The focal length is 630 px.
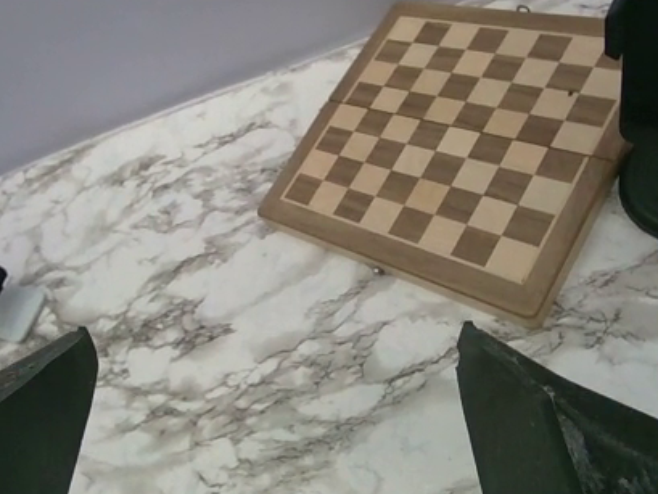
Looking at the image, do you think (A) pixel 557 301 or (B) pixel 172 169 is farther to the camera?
(B) pixel 172 169

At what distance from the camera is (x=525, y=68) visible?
0.579 m

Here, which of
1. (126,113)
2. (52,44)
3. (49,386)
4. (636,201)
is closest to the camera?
(49,386)

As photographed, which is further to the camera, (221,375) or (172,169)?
(172,169)

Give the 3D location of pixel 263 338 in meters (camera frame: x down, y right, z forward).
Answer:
(0.084, -0.061, 0.577)

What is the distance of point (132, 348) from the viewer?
63.5cm

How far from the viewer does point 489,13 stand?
0.632 meters

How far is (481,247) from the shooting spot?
0.509 m

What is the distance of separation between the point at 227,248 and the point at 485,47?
1.050 feet

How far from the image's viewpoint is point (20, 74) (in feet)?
2.507

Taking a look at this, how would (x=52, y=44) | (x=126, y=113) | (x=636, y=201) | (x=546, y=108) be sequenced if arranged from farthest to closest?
1. (x=126, y=113)
2. (x=52, y=44)
3. (x=546, y=108)
4. (x=636, y=201)

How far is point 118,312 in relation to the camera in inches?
26.32

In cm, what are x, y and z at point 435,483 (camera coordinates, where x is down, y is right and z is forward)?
(17.1, 7.7, 45.6)

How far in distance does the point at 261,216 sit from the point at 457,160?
0.195m

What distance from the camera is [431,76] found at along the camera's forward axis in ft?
2.036

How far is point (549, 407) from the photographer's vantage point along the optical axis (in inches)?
3.79

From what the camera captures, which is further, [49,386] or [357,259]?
[357,259]

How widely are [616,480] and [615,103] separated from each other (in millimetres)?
511

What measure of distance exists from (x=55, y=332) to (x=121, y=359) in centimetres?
11.3

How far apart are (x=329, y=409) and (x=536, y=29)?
1.294 feet

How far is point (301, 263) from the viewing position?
0.603 m

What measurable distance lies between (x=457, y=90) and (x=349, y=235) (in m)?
0.172

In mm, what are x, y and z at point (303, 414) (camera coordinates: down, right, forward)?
(140, -22, 524)
